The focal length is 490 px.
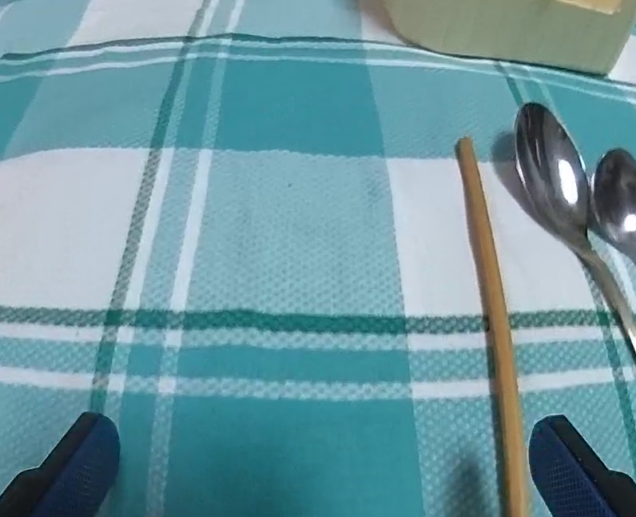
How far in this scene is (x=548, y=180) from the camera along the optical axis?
18.1cm

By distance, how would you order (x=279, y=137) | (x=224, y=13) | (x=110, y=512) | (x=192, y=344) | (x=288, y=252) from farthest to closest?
(x=224, y=13), (x=279, y=137), (x=288, y=252), (x=192, y=344), (x=110, y=512)

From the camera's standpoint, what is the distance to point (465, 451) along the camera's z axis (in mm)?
134

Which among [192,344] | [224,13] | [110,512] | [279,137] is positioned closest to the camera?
[110,512]

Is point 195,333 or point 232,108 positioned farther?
point 232,108

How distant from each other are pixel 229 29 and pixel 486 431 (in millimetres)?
238

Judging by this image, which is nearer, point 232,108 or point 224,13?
point 232,108

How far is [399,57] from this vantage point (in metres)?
0.247

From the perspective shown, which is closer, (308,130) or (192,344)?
(192,344)

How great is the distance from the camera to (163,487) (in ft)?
0.399

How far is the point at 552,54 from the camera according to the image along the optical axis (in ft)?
0.837

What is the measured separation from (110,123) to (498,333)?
0.601 ft

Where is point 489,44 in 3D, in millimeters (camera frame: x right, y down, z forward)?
(96, -122, 249)

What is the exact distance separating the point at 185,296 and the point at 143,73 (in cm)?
13.5

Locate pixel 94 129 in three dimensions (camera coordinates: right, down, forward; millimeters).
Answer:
(-101, -59, 202)

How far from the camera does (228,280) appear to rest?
0.162m

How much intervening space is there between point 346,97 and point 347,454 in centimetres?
15.9

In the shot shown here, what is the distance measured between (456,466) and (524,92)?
0.199m

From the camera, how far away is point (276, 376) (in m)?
0.144

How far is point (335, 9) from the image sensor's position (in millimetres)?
276

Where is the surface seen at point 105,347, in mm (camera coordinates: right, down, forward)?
(-67, 28, 145)

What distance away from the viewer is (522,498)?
0.404 feet

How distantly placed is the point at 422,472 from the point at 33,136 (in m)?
0.213
